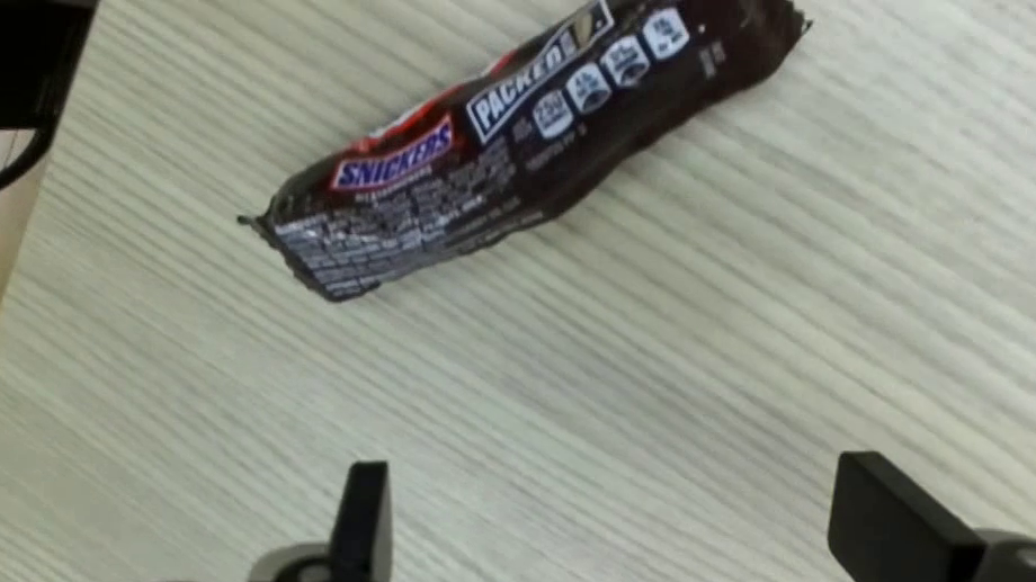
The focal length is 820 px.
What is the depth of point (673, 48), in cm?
15.7
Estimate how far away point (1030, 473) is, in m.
0.193
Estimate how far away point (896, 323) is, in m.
0.191
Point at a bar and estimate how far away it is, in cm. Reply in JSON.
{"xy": [518, 135], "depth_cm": 17.0}
